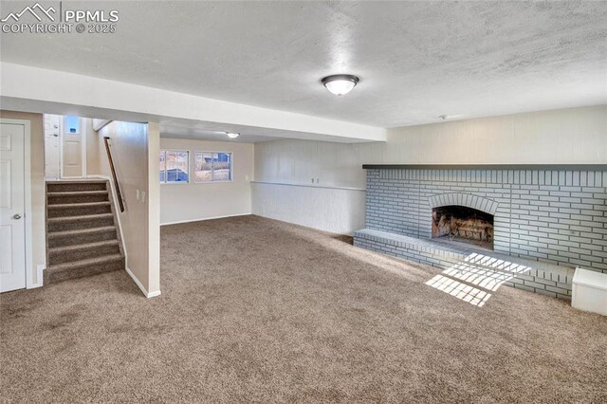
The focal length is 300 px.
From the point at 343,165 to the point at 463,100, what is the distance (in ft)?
11.1

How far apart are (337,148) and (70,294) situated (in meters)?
5.16

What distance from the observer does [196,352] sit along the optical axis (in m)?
2.33

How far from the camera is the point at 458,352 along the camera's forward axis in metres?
2.34

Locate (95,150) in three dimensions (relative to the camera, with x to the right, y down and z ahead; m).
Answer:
(-4.51, -1.12, 6.45)

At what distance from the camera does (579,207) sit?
356 cm

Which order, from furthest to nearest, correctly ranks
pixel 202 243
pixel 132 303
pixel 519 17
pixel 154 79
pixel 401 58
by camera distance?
1. pixel 202 243
2. pixel 132 303
3. pixel 154 79
4. pixel 401 58
5. pixel 519 17

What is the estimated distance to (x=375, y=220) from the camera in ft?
18.9

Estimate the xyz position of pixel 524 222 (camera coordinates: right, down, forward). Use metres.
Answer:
(2.97, 0.27, 4.00)

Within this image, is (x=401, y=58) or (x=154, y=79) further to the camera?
(x=154, y=79)

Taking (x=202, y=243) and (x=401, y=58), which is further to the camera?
(x=202, y=243)

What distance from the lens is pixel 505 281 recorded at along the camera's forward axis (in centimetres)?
369

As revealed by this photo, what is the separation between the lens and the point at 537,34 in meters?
1.67

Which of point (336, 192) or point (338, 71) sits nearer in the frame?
point (338, 71)

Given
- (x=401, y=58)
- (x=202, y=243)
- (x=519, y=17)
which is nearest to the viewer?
(x=519, y=17)

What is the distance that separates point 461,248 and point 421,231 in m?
0.74

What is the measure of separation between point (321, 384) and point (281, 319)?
92cm

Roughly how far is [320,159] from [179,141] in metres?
3.62

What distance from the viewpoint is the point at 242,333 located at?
2607 millimetres

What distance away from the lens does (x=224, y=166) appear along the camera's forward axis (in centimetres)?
860

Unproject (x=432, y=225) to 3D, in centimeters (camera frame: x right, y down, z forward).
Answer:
(219, 40, 508)

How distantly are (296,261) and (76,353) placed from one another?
9.47ft

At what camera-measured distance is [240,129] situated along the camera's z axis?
3.91m
